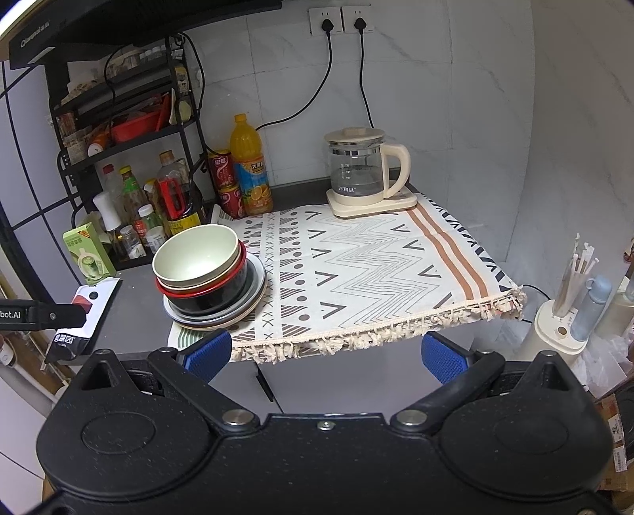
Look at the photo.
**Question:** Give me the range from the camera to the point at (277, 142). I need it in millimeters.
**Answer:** Depth: 741 millimeters.

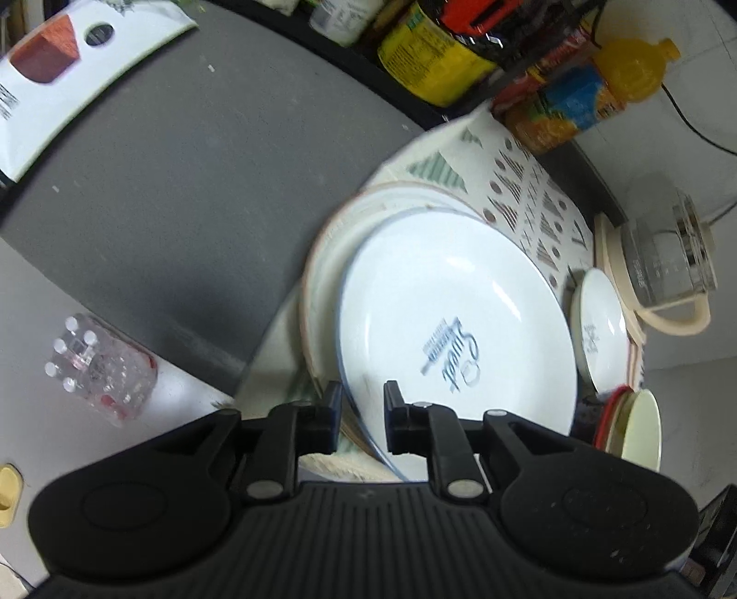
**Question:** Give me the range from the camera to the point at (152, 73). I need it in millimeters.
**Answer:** Depth: 187 millimeters.

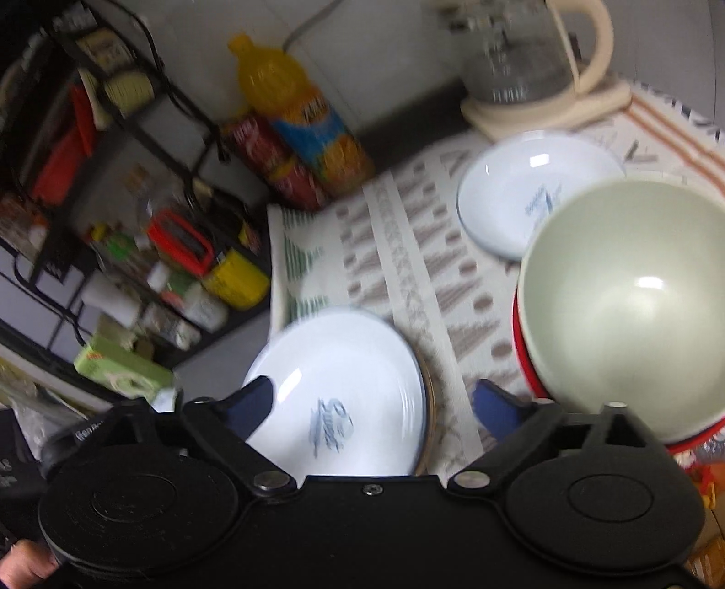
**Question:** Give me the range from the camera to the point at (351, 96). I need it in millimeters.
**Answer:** Depth: 441 millimeters.

